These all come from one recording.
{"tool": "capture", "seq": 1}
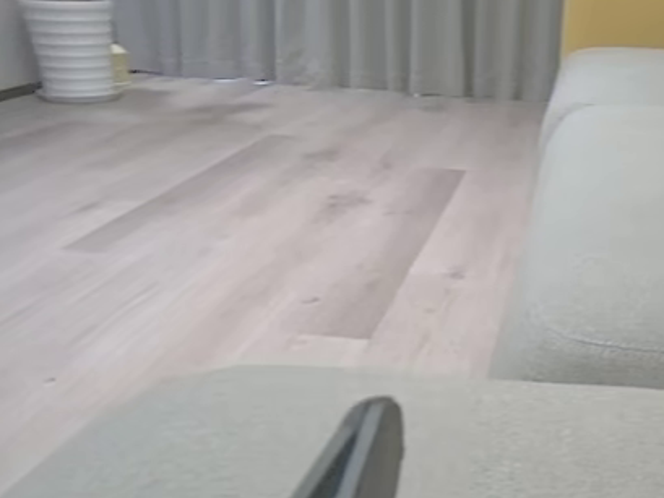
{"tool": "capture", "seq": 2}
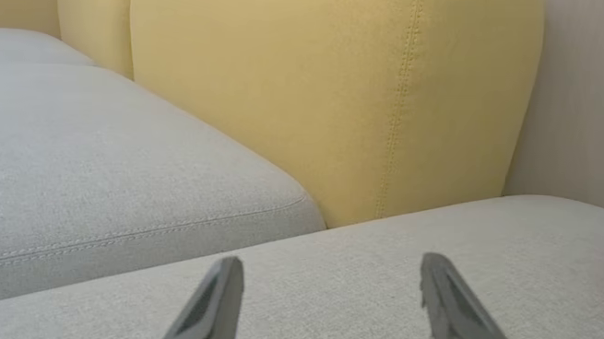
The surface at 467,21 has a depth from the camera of 2 feet.
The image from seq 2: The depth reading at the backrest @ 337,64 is 2 feet.
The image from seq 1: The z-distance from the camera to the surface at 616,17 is 9 feet.
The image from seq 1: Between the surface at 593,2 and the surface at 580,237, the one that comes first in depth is the surface at 580,237.
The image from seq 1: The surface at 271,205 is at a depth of 7 feet.
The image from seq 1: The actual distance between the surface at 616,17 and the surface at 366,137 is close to 3 feet.
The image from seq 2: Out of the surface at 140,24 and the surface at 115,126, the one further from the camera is the surface at 140,24.
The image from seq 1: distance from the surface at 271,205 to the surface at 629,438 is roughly 6 feet
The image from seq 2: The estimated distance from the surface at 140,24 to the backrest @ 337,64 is 3 feet.
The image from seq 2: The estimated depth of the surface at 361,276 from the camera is 1 foot.
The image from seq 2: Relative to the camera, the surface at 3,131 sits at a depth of 2 feet.
